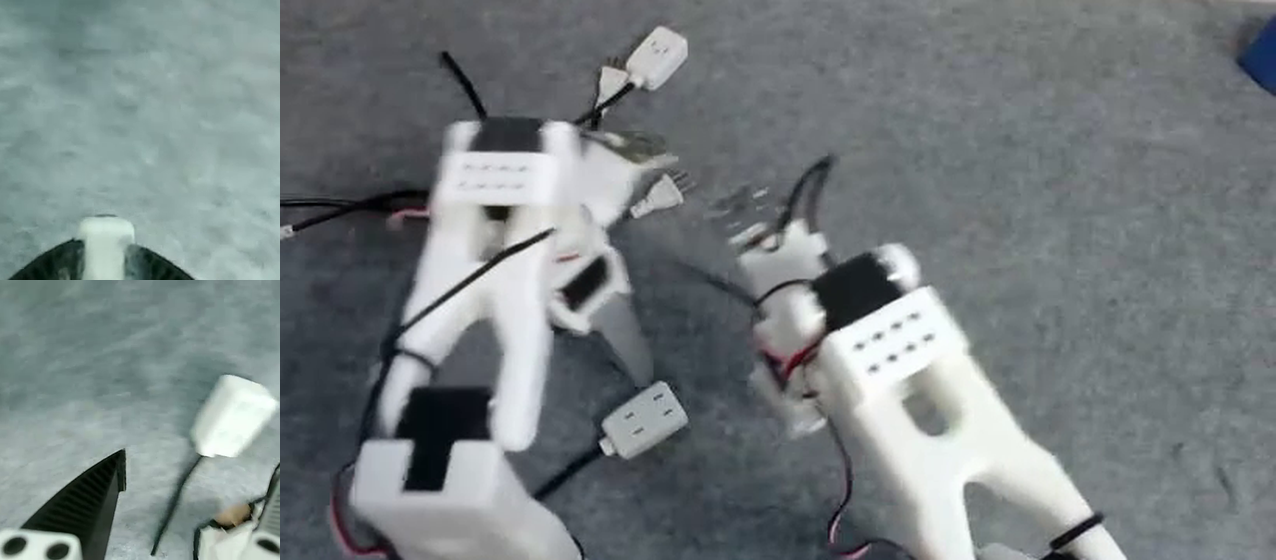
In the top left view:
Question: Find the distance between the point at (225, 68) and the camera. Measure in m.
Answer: 0.169 meters

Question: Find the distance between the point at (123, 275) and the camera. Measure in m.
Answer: 0.120 meters

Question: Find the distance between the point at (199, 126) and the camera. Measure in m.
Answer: 0.176 meters

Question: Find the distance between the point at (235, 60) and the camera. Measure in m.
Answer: 0.168 meters

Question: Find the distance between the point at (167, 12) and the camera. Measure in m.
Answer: 0.163 meters

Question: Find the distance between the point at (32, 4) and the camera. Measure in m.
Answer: 0.162 meters

